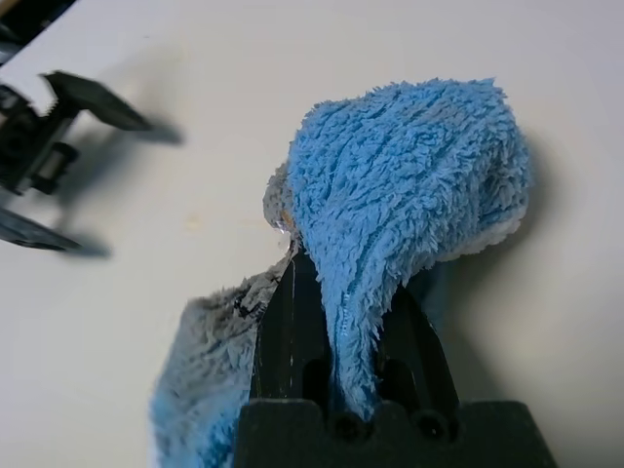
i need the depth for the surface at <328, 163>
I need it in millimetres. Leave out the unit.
102
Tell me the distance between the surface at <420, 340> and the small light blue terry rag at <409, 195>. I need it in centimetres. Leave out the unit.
3.4
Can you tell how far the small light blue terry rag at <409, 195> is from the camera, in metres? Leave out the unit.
0.093
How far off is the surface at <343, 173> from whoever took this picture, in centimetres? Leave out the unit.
10.0
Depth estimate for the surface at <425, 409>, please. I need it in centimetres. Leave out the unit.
6.9
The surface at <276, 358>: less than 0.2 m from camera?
yep
